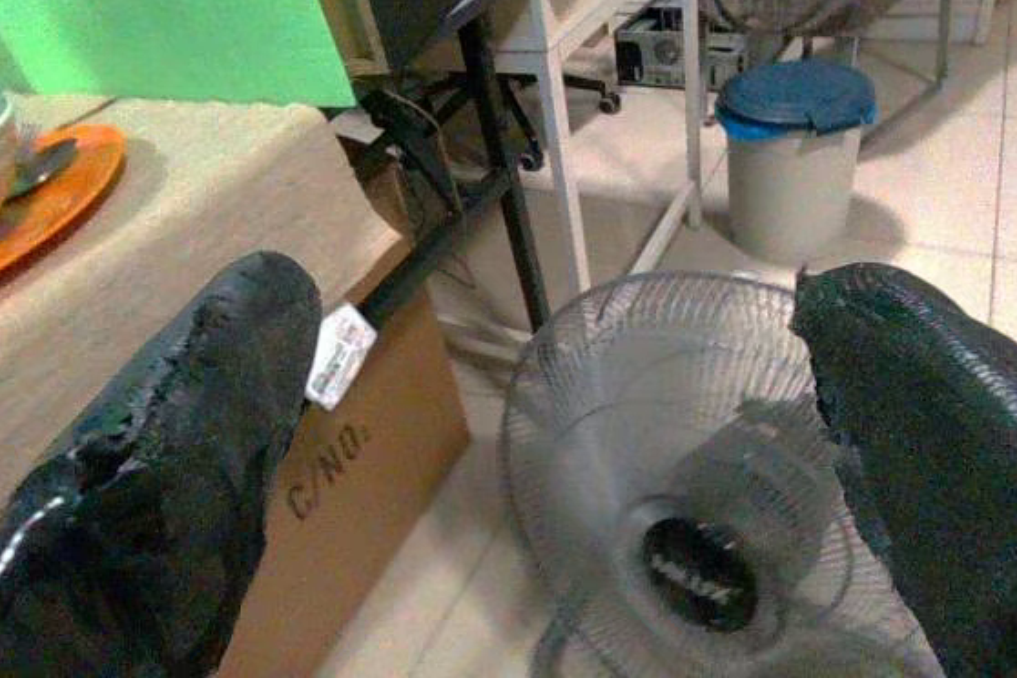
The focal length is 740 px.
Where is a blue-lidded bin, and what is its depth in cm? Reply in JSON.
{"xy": [791, 117], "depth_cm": 110.5}
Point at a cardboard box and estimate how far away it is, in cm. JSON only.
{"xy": [361, 469], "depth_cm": 86.2}
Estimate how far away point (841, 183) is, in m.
1.182
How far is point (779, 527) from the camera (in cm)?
54.5
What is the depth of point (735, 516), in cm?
55.3
